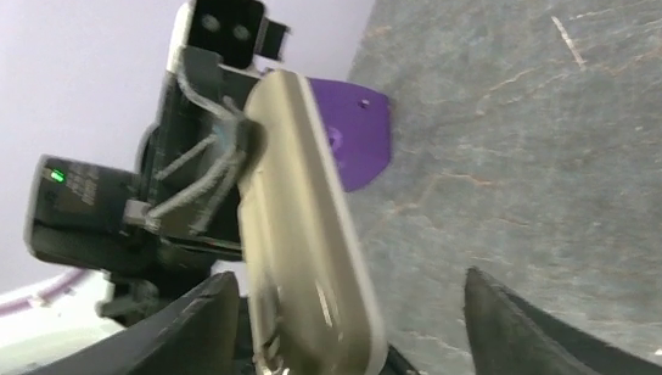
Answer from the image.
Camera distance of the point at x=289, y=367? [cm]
It's 13.6 cm away.
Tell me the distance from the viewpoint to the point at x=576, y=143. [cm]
I'd say 39.1 cm.
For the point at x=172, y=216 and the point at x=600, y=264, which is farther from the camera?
The more distant is the point at x=600, y=264.
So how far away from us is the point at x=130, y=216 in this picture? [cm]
Roughly 31.7 cm from the viewpoint.
